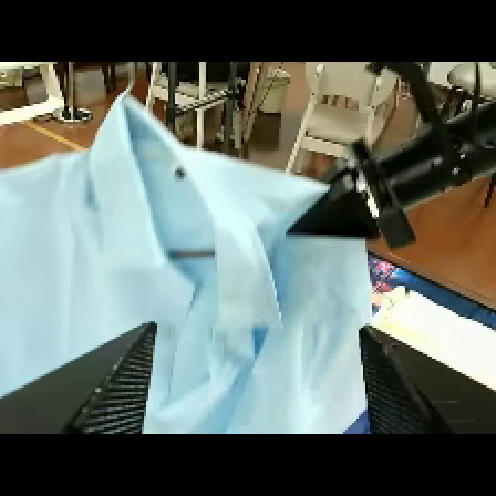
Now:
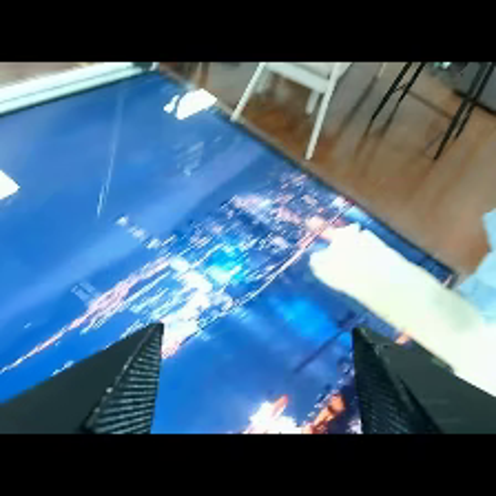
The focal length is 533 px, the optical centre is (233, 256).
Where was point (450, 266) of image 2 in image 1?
out of view
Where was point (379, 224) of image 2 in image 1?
[426, 283]
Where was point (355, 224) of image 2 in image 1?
[401, 287]
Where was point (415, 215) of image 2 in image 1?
[475, 266]
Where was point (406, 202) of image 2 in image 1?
[463, 254]
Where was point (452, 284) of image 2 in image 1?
out of view
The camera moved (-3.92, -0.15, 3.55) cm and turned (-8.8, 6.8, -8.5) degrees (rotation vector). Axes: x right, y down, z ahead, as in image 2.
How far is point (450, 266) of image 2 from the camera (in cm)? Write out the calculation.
Match in image 1: out of view, so can't triangulate
Estimated depth: about 115.9 cm
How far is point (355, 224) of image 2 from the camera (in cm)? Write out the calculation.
Match in image 1: (401, 287)
Lens distortion: small
With the camera's turn undone = (401, 287) rotated by (8.8, -6.8, 8.5) degrees = (334, 225)
Shift in x = 334 - 355 = -21 px
Pixels from centre = 334 - 233 = 101 px
Depth = (focal length * move right - pixels from centre * move ahead) / shift = (533 * (-3.92) - 101 * 3.55) / (-21) = (-2089.36 - 358.55) / (-21) = -2447.91 / (-21) = 116.6 cm
